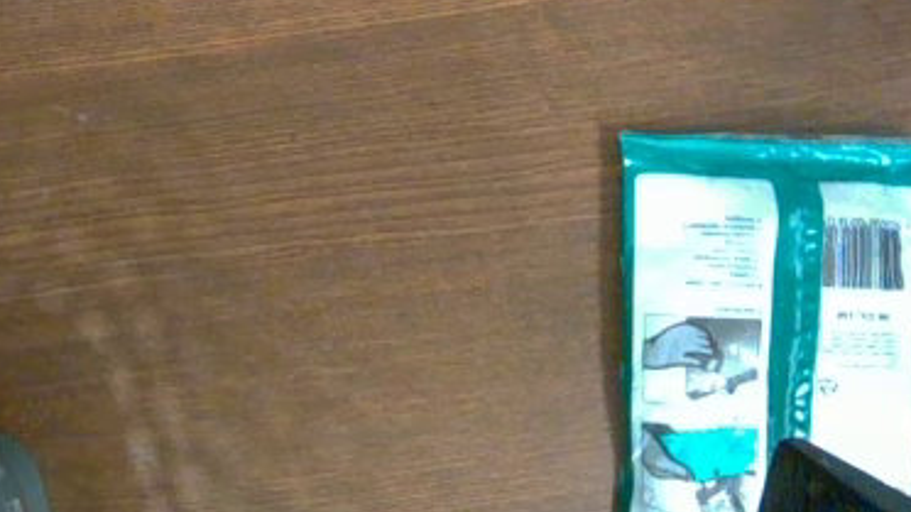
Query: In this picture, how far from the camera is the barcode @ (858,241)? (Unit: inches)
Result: 13.5 inches
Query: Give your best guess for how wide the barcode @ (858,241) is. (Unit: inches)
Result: 1.3 inches
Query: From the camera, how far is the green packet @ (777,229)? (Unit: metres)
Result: 0.346 metres
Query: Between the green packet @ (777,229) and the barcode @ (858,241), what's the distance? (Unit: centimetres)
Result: 3.5 centimetres
